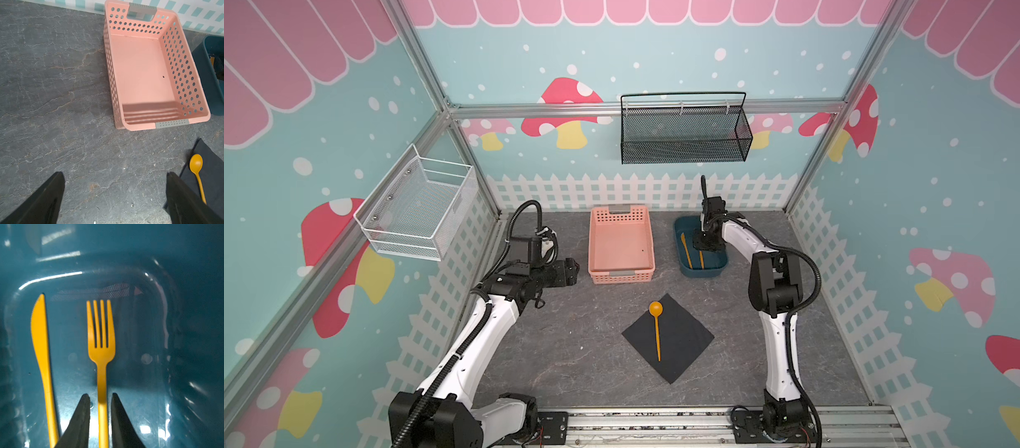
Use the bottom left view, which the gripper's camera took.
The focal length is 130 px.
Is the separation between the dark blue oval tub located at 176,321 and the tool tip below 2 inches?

Nope.

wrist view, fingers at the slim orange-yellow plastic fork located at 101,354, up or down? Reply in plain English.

Up, as the camera sees it.

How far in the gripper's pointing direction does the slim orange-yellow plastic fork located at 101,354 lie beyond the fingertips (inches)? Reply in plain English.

1 inch or so.

